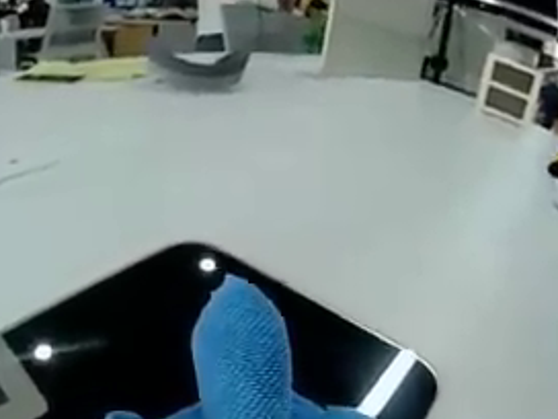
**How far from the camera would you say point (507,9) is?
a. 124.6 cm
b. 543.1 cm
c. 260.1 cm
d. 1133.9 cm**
b

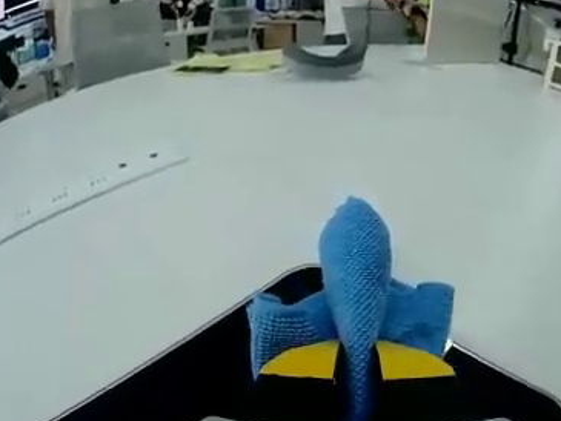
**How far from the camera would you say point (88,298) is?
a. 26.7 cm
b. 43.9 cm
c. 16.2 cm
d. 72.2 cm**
c

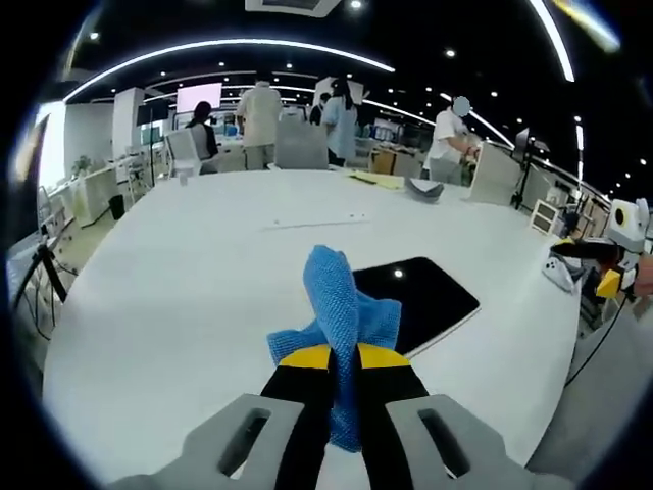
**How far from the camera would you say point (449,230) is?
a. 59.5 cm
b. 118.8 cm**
a

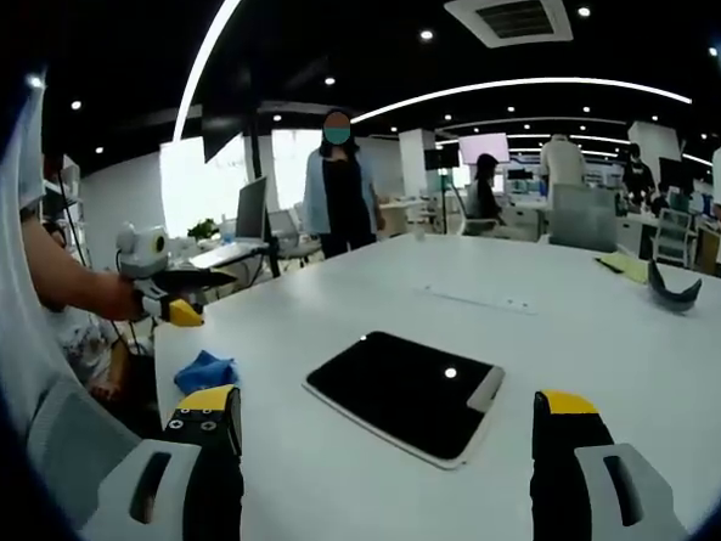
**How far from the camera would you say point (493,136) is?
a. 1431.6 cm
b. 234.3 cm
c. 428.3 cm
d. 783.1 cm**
b

